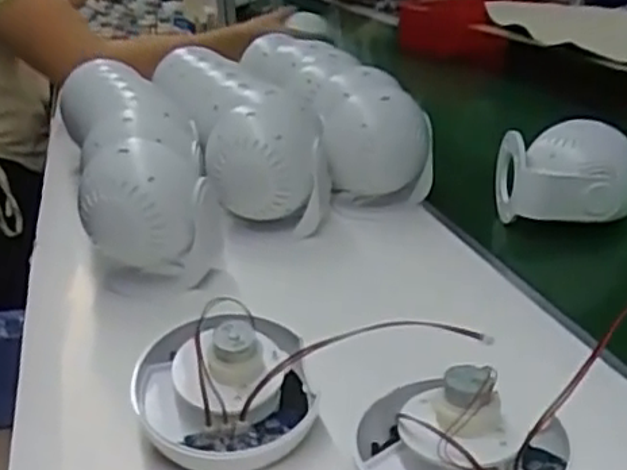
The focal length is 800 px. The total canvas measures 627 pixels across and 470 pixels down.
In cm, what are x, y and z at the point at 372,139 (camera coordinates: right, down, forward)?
(5.7, -9.3, 77.9)

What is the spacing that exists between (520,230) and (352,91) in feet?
0.73

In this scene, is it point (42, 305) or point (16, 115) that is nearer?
point (42, 305)

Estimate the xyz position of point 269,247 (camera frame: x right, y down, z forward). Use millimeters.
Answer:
(-42, 12, 761)

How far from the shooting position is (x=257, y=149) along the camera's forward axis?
28.02 inches

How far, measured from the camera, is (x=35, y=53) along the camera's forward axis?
1.18 meters

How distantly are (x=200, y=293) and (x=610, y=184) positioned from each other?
363 millimetres

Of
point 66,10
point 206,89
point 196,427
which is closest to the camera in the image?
point 196,427

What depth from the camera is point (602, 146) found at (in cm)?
70.1

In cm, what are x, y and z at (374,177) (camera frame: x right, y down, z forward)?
(6.3, -5.9, 81.9)

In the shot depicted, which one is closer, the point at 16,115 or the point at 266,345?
the point at 266,345

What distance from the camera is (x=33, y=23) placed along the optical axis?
3.865ft

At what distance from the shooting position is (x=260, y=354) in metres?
0.46

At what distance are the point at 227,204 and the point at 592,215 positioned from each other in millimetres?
342

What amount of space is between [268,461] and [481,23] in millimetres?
1281

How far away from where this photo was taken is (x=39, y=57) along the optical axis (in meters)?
1.19

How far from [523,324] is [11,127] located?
3.031 feet

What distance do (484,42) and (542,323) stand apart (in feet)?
2.89

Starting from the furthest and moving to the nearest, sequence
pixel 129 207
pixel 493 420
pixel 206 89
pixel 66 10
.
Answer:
pixel 66 10 → pixel 206 89 → pixel 129 207 → pixel 493 420

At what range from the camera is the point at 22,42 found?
1.18m

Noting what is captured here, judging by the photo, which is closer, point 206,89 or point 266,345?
point 266,345

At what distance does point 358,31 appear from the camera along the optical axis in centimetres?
218.7

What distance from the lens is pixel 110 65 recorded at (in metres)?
0.97
